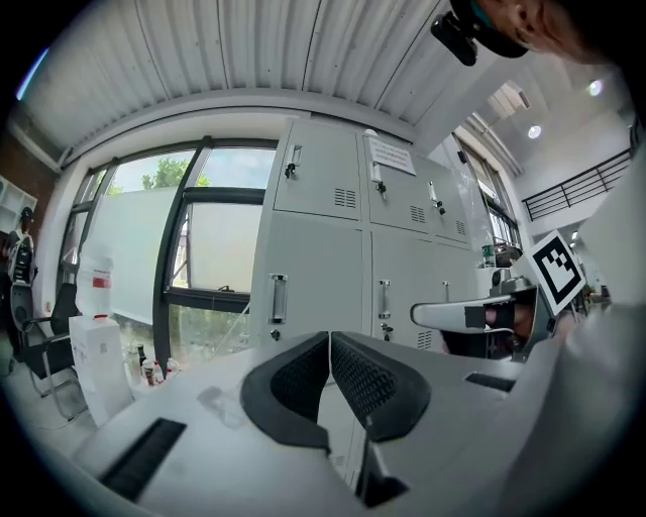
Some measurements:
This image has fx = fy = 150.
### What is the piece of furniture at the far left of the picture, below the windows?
It is a black chair with metal legs.

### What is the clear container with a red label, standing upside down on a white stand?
A water cooler bottle

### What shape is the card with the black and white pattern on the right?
It is a square, tilted to one side.

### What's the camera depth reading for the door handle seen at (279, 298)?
Close to 0.327 m.

